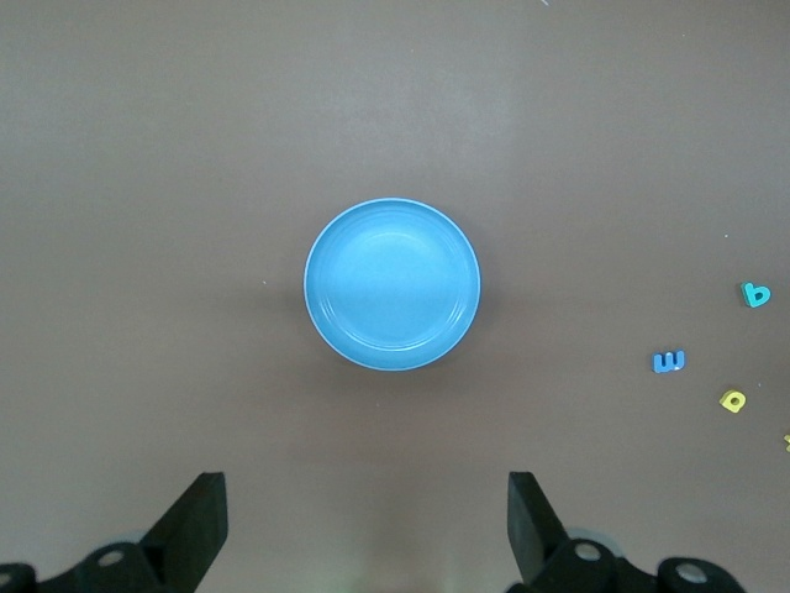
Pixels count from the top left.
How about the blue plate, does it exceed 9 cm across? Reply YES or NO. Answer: YES
